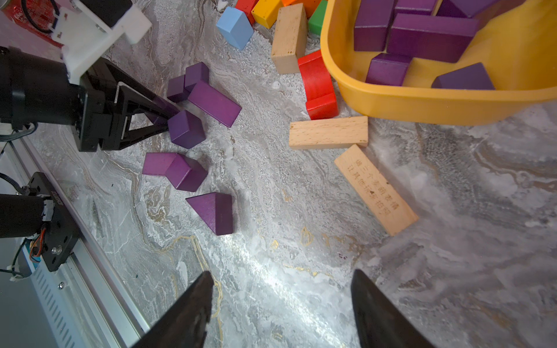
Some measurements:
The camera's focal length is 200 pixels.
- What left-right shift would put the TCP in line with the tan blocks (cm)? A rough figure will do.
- right: 5cm
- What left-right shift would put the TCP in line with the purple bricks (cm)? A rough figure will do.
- left: 8cm
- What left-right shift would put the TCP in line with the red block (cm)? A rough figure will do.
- right: 4cm
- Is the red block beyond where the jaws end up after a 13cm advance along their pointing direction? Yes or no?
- yes
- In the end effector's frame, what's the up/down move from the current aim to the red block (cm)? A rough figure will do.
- up: 7cm
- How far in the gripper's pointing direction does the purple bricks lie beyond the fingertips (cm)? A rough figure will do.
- 19cm
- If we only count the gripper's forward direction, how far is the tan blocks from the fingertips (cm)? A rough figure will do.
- 12cm
